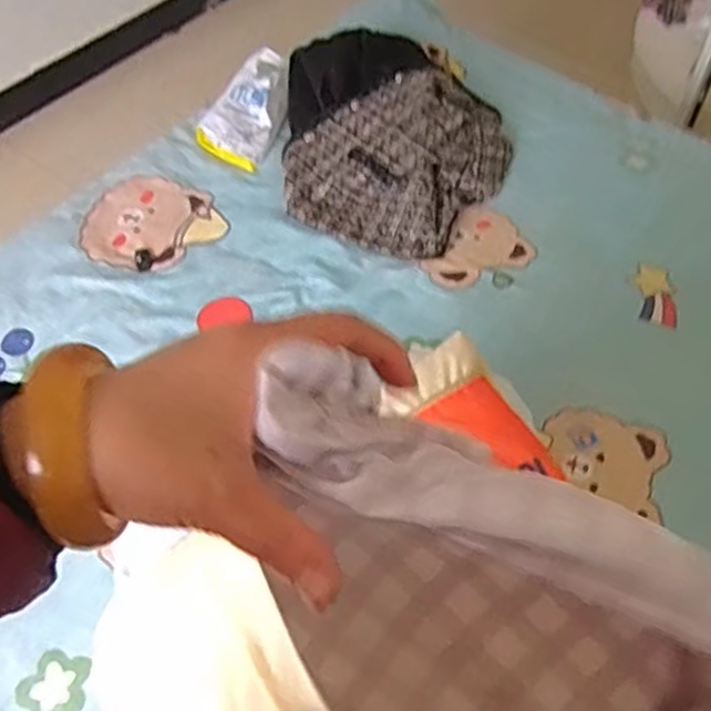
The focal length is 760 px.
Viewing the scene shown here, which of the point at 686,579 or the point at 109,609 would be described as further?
the point at 109,609

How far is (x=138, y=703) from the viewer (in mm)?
799

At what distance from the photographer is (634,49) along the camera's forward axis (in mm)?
2307

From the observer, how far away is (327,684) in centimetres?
31.4

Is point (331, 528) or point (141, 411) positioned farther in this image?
point (331, 528)

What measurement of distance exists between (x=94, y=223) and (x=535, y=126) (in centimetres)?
79.5

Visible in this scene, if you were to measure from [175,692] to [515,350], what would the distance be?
62.3 cm

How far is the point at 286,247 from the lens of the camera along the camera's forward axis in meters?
1.19

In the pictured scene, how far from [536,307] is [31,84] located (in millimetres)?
1689

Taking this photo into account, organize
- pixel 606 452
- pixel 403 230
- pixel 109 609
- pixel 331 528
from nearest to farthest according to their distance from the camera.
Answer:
pixel 331 528 → pixel 109 609 → pixel 606 452 → pixel 403 230

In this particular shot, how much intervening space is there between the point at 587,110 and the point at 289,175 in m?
0.60

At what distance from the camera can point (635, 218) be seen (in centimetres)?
124.7

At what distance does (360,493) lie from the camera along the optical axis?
0.880 feet

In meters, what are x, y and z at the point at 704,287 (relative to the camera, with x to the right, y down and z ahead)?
(0.551, -0.108, 1.171)

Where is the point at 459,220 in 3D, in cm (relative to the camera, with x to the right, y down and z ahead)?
(16.8, -21.7, 122.5)

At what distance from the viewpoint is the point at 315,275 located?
1160 millimetres

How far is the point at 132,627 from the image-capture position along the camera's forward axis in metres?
0.81

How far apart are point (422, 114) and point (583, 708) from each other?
110.3 centimetres

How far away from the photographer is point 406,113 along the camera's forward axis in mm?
1272

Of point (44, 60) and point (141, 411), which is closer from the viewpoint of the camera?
point (141, 411)

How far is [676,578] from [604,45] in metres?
2.39

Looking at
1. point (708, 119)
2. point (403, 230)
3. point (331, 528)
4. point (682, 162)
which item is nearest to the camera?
point (331, 528)

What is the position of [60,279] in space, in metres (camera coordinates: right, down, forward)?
(-0.433, -0.111, 1.146)
